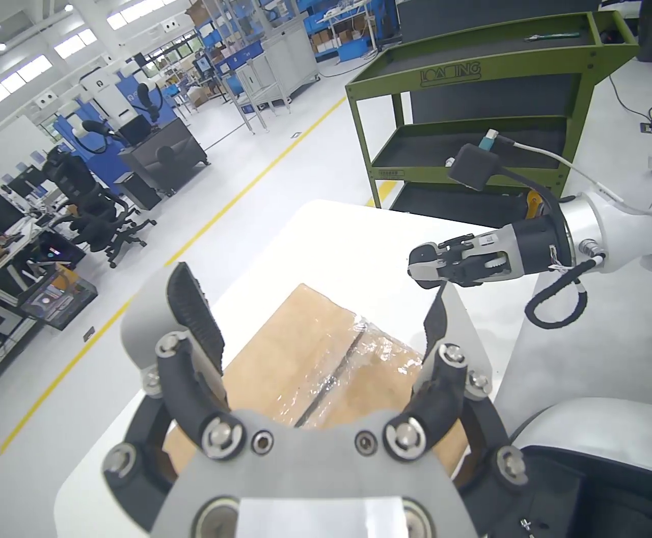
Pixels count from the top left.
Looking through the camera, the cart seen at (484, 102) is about 100.1 cm away.
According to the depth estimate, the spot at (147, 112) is 298.4 cm from the camera.
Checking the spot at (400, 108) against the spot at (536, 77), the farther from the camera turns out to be the spot at (400, 108).
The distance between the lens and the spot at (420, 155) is 100.0 cm.
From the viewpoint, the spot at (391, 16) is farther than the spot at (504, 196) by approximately 265.8 cm.
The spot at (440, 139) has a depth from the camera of 102.9 cm.
